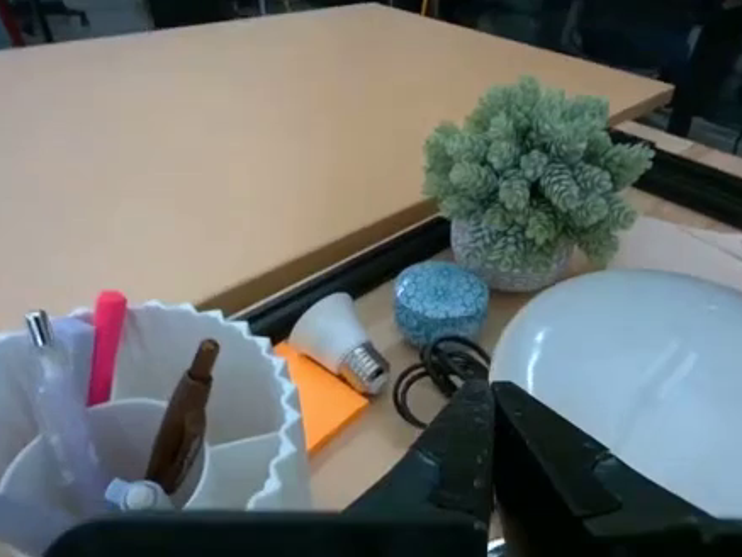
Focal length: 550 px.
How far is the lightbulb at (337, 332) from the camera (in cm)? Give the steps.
True size ≈ 5.7 cm
Edge pixels: (306, 311), (388, 366)
Size in pixels = sqrt((388 - 306)^2 + (366 - 311)^2) = 99 px
Distance = focal length * true size / size in pixels = 550 * 5.7 / 99 = 31.7 cm
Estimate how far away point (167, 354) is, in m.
0.195
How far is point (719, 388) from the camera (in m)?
0.136
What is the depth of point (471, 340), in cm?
34.7
